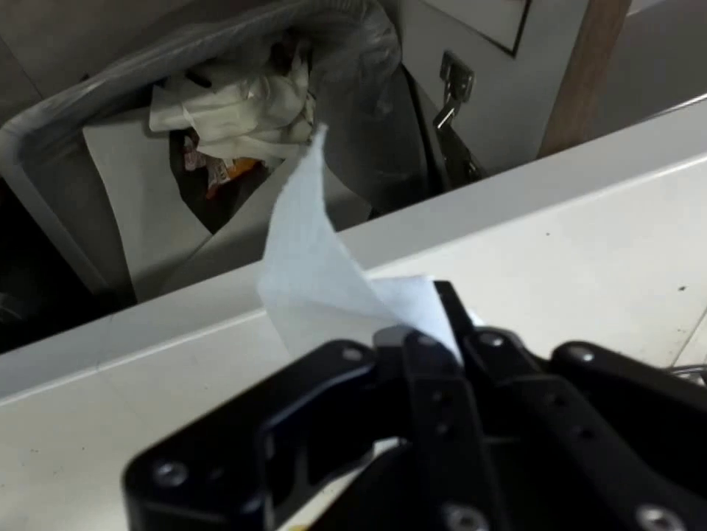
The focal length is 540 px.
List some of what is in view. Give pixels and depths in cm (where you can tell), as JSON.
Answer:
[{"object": "wipe", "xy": [325, 272]}, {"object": "lined trash bin", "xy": [36, 132], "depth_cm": 50.6}]

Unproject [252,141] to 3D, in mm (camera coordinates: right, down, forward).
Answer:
(-137, -168, 729)

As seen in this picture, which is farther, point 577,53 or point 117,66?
point 117,66

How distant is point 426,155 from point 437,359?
51.8cm

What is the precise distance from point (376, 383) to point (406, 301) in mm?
38

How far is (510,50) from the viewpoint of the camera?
0.307 meters

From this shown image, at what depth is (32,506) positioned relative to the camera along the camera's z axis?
0.301 m

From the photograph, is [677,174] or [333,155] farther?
[333,155]

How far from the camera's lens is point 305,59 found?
0.746 m

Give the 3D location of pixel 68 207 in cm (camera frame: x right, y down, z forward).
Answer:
(-29.9, -6.1, 55.5)

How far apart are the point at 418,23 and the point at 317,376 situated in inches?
17.29

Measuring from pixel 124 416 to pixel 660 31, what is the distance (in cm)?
35.5

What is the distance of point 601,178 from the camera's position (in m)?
0.237

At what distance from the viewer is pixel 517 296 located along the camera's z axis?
0.851ft

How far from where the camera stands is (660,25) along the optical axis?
1.033ft

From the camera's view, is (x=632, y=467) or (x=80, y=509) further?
(x=80, y=509)

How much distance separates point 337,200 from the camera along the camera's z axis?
67.4cm

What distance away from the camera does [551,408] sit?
0.097 m
